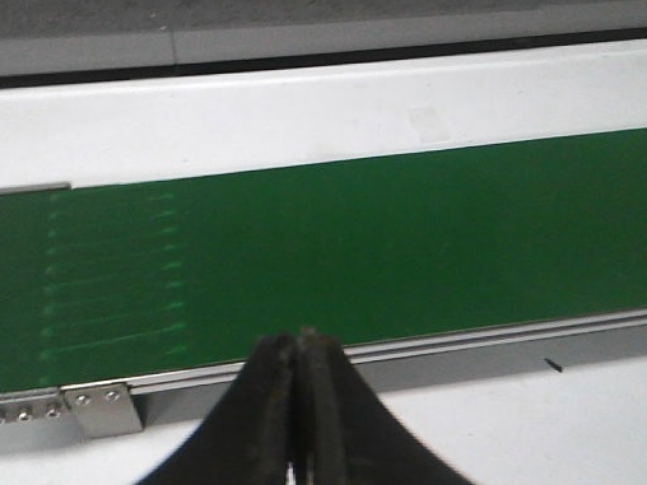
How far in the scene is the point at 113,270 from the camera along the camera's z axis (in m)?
0.382

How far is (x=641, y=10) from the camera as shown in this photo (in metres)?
0.665

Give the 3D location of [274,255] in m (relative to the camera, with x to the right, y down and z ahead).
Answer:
(-0.031, 0.008, 0.398)

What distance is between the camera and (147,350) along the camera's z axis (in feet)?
1.155

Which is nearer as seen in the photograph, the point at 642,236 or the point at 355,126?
the point at 642,236

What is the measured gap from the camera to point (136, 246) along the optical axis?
1.295ft

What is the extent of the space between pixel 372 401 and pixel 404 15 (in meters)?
0.562

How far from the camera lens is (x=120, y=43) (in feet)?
1.864

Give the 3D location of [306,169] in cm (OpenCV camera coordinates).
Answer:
(-1.2, -5.2, 44.4)

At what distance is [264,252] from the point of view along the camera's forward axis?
399mm

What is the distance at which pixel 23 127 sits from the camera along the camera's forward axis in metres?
0.546

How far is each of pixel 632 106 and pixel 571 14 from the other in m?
0.115

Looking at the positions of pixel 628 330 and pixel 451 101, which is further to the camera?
pixel 451 101

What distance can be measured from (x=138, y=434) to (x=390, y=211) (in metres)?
0.218

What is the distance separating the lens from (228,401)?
0.296ft

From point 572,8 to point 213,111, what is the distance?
37.5 cm

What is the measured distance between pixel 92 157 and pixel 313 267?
25.3 centimetres

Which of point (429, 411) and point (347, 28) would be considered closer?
point (429, 411)

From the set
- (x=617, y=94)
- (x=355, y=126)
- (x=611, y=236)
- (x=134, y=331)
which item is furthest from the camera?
(x=617, y=94)

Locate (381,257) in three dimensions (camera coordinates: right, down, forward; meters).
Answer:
(0.037, 0.010, 0.403)

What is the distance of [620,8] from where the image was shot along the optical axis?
2.156 feet

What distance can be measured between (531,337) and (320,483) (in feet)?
1.125

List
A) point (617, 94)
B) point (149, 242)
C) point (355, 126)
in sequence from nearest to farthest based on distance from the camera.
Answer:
point (149, 242), point (355, 126), point (617, 94)
